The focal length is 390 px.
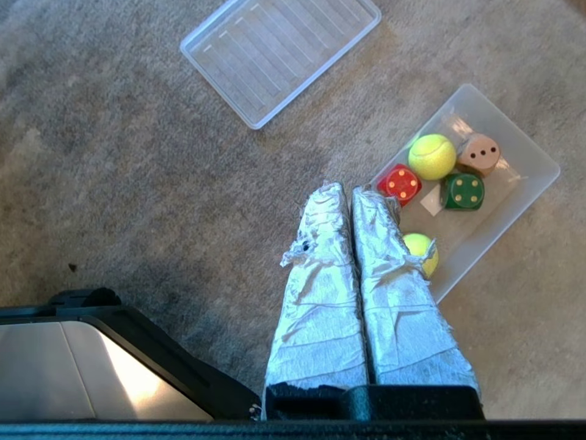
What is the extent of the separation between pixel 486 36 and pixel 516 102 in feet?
0.374

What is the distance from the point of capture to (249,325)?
601 mm

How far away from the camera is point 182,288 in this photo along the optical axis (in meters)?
0.611

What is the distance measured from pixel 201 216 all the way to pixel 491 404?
527 millimetres

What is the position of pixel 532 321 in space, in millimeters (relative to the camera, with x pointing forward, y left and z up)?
(572, -365, -155)

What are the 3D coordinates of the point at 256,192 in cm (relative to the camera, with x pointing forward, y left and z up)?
(60.9, 5.6, 4.2)

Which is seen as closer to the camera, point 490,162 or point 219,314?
point 490,162

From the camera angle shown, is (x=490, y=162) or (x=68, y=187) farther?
(x=68, y=187)

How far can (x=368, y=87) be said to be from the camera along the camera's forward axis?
0.603 metres

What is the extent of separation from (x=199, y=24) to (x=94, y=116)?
221 mm

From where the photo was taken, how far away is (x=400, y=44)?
0.602 meters

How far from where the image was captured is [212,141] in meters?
0.617

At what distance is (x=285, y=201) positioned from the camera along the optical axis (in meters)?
0.605

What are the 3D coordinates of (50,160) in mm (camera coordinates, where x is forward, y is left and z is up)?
(635, 382, 94)

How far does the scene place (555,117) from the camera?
580 millimetres

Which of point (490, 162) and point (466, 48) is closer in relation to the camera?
point (490, 162)

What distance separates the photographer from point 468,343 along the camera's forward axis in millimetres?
575

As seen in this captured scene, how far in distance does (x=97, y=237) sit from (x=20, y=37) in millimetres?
348

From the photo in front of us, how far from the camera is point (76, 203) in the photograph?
62.9cm

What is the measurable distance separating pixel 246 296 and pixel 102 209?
264 mm

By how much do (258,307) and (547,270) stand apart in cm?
44.7
